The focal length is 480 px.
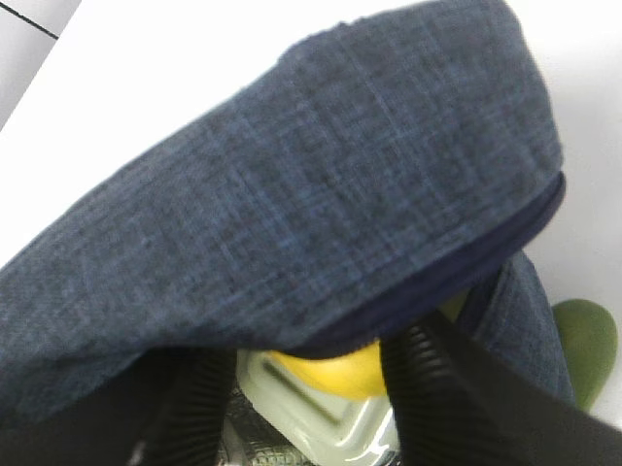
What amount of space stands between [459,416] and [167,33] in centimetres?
48.7

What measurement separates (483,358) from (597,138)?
0.228 metres

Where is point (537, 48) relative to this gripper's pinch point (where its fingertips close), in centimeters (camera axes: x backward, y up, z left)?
(-16.9, 12.6, -13.7)

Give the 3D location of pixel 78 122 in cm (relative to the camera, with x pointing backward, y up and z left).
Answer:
(-51.6, 9.9, 25.2)

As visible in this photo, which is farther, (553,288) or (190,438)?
(553,288)

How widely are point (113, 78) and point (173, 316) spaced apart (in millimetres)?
493

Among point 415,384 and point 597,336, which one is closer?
point 415,384

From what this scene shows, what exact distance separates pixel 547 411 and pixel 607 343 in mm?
184

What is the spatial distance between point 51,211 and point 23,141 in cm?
12.3

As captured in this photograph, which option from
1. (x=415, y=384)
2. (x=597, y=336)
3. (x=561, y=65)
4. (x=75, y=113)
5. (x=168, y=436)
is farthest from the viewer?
(x=75, y=113)

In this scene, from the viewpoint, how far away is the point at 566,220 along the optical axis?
0.259 metres

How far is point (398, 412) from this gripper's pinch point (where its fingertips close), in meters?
0.031

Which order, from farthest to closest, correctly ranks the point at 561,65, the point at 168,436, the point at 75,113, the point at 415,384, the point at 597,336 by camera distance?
the point at 75,113 → the point at 561,65 → the point at 597,336 → the point at 415,384 → the point at 168,436

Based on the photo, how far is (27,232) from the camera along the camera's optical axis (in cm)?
51.2

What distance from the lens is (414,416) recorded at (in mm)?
94

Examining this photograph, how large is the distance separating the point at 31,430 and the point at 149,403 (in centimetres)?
1.5

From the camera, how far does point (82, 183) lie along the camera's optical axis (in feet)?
1.594

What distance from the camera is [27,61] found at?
0.562 metres

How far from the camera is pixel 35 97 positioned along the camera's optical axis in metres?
0.573

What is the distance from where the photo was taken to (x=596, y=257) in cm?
24.8

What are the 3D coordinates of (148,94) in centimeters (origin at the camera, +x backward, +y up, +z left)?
(-46.8, 11.8, 16.1)

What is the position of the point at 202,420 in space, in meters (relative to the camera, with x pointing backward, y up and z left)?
(-0.088, -0.038, 0.020)

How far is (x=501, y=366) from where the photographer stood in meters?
0.080

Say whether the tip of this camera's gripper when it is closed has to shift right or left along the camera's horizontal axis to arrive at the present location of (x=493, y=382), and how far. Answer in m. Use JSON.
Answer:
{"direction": "right", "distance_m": 0.029}

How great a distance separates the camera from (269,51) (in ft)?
1.315

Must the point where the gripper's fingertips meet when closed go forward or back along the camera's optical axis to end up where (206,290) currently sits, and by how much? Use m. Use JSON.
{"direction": "back", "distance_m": 0.045}

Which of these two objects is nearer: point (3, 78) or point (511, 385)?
point (511, 385)
